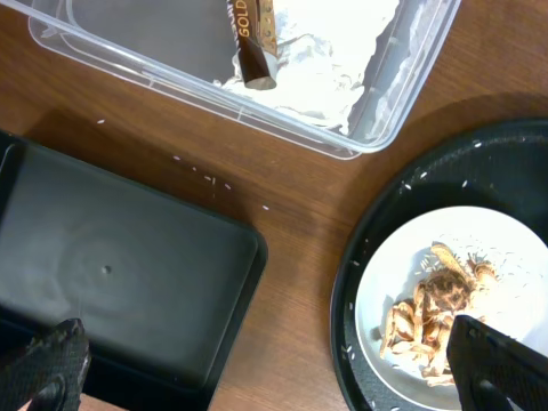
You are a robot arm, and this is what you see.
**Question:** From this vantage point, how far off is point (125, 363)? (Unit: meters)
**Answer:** The distance between the lens and point (125, 363) is 0.352 metres.

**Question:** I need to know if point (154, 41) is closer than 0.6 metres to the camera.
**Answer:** Yes

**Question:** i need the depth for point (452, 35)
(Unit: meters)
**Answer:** Point (452, 35) is at a depth of 0.339 metres.

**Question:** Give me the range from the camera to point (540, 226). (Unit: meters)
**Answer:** The camera is separated from point (540, 226) by 0.345 metres.

